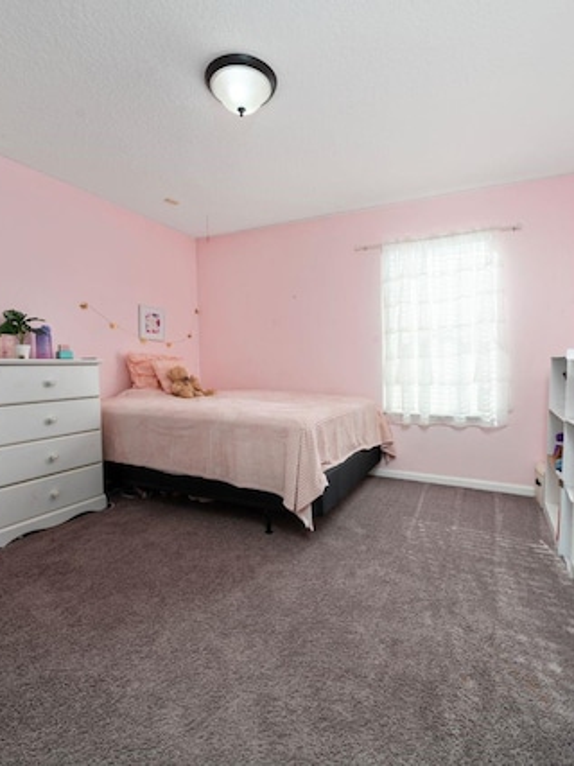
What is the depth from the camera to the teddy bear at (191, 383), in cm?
337.7
